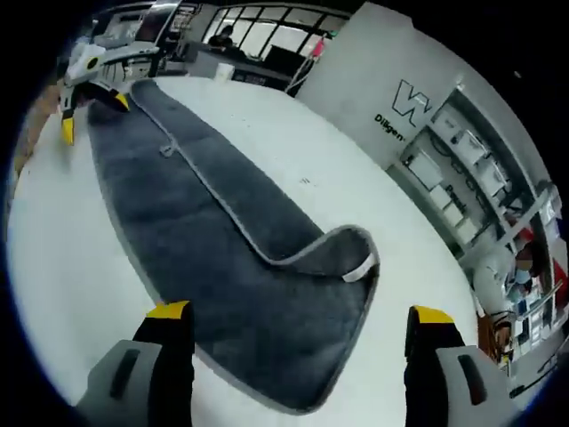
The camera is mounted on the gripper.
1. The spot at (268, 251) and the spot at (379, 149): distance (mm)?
2486 mm.
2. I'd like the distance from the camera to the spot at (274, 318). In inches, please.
6.6 in.
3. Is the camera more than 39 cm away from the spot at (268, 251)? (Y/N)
N.
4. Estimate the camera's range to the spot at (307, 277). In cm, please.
22.1 cm.
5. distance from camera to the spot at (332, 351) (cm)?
16.9 cm.
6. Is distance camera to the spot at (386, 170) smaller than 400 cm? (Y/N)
Y.
